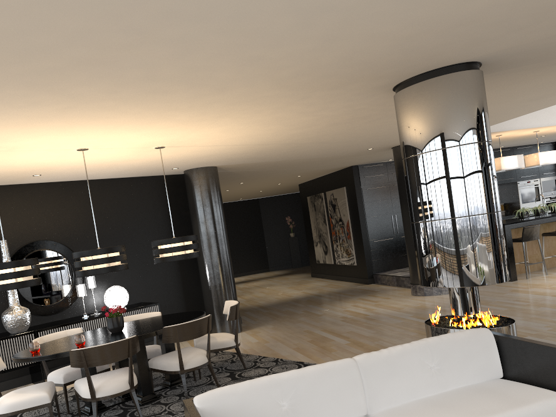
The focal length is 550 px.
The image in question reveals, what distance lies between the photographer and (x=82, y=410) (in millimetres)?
5632

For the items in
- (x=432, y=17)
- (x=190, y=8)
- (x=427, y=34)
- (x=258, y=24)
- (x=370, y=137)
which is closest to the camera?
(x=190, y=8)

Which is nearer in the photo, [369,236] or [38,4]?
[38,4]

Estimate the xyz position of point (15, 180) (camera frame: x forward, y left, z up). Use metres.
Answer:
(7.37, 3.44, 0.37)

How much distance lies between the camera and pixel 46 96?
151 inches

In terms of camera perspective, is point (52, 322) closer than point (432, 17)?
No

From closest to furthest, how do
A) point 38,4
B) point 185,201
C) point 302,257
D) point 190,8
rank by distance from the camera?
point 38,4 < point 190,8 < point 185,201 < point 302,257

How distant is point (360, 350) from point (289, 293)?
644 cm

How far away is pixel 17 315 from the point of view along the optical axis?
7.02 meters

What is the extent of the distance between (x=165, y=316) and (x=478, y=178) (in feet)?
12.8

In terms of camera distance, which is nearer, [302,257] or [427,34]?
[427,34]

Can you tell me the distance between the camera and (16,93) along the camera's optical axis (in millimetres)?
3684

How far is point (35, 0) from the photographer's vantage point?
244 cm

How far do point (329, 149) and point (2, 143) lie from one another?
16.8ft

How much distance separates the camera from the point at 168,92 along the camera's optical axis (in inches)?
165

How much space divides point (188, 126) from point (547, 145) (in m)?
11.7

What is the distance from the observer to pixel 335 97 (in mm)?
5194

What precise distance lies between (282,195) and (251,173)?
9.51 m

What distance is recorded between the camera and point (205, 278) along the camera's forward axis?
8.88 meters

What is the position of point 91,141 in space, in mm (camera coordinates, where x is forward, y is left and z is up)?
(5594, 1855, 656)

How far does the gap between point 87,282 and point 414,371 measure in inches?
230

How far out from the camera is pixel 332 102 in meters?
5.40

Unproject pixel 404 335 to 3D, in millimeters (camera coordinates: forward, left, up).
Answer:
(7007, -1637, -1636)
